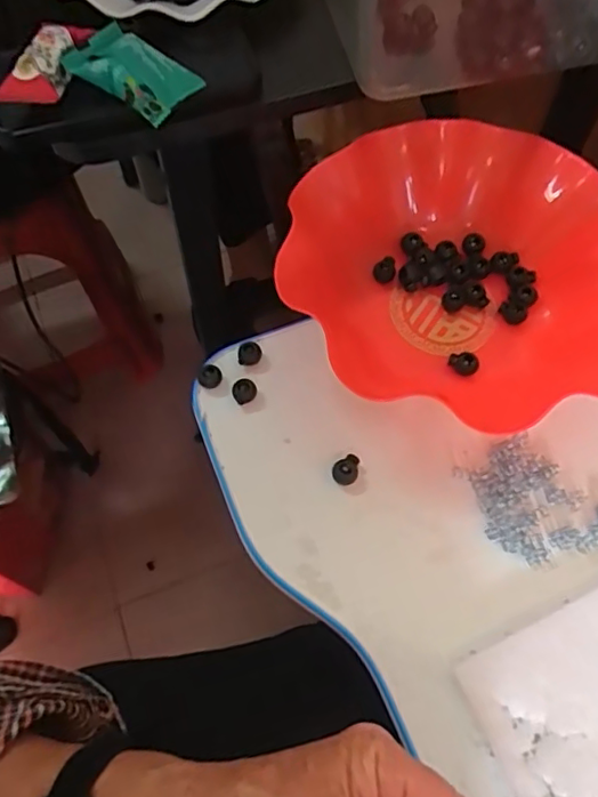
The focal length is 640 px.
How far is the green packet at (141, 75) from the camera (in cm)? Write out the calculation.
Edges: (71, 48), (171, 113)
Real span ≈ 7.1 cm
Span in the image = √((171 − 71)² + (113 − 48)²) = 119 px
Depth = focal length × real span / span in the image = 640 × 7.1 / 119 = 38.2 cm
